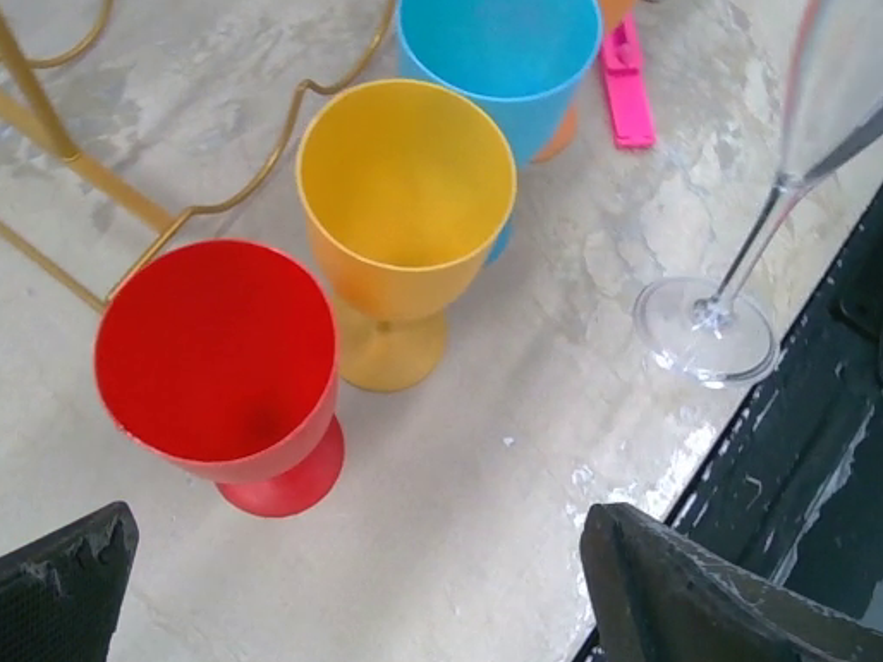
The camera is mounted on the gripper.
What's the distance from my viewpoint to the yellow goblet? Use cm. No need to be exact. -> Approximately 32 cm.
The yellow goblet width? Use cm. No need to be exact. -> Roughly 8 cm.
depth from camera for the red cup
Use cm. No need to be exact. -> It's roughly 32 cm from the lens.
